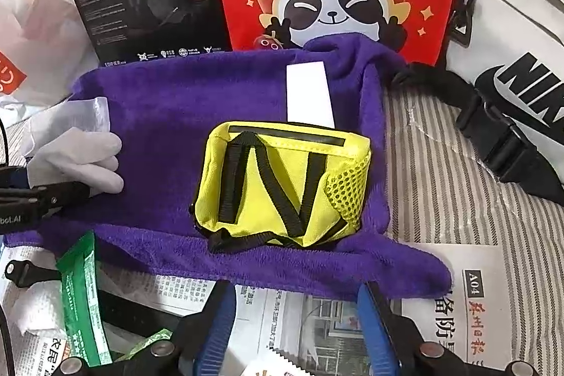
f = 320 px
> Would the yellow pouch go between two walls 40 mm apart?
No
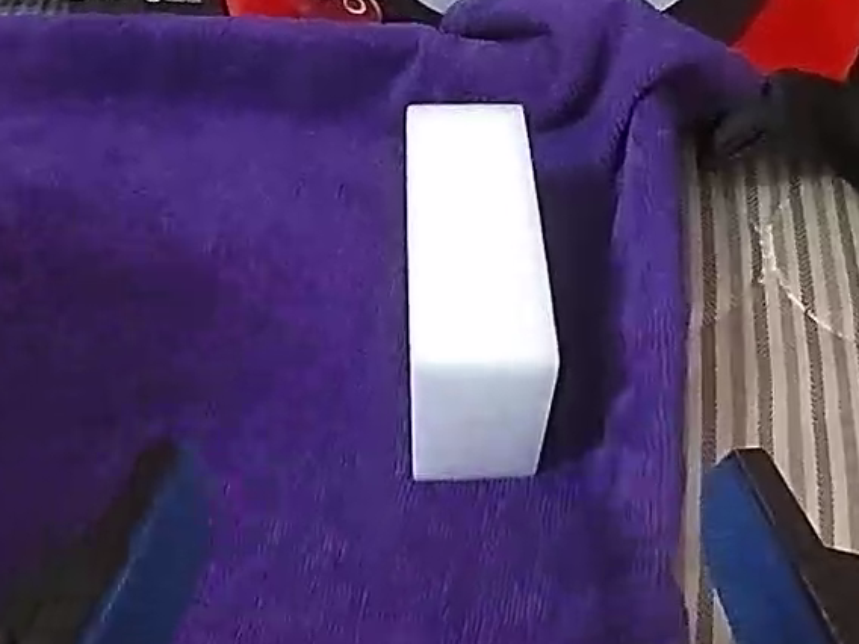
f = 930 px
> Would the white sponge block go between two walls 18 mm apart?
No
